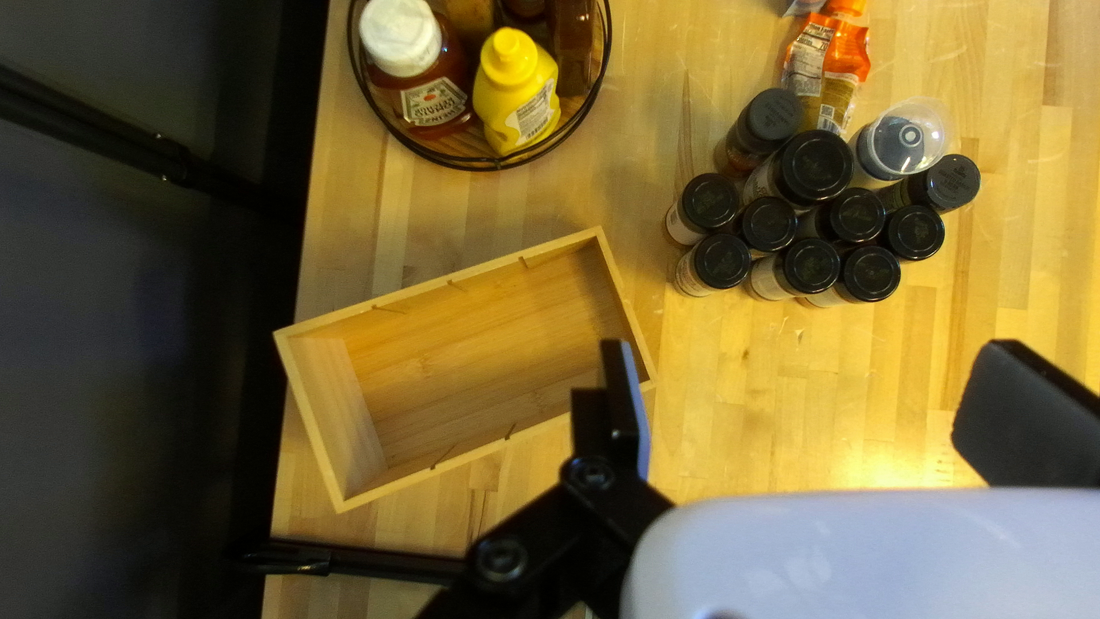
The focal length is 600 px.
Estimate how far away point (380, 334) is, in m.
0.568
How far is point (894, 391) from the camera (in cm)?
56.6
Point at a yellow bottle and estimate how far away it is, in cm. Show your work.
Pixel: (517, 106)
Edges: (472, 93), (554, 88)
Span in pixels = sqrt((554 - 472)^2 + (93 - 88)^2) = 82 px
Actual span: about 6.6 cm
Depth = focal length * actual span / span in pixels = 600 * 6.6 / 82 = 48.3 cm
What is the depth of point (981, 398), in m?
0.142
